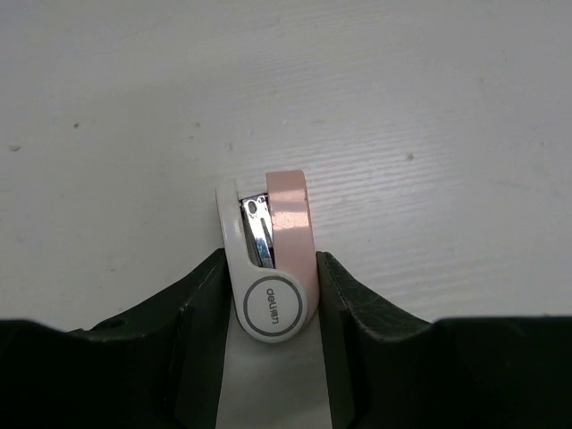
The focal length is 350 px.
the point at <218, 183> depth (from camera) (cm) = 16.0
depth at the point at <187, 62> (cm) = 17.1
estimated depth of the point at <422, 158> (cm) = 16.3
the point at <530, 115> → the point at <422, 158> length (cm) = 5.9
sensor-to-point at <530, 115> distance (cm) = 16.7
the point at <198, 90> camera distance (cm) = 16.8
